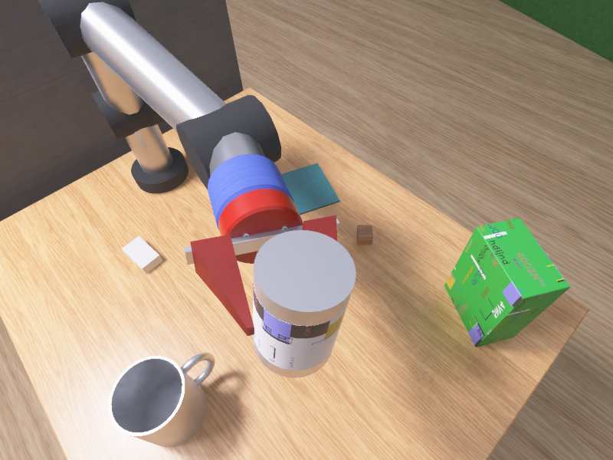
depth order the box at 503,281 vs point 590,198 - farther = point 590,198
closest between point 547,123 and point 238,332 = point 238,332
point 295,455 z distance from camera (centimetres) = 46.4
depth at the tile at 309,188 (centimetres) = 72.0
the box at 503,281 to the block at 142,254 dist (centimetres) = 54.0
depth order point 142,361 vs the block at 142,254 - farther = block at 142,254
spatial distance the tile at 309,188 to point 293,113 (centimetres) = 171.0
camera depth of point 293,113 (centimetres) = 230.5
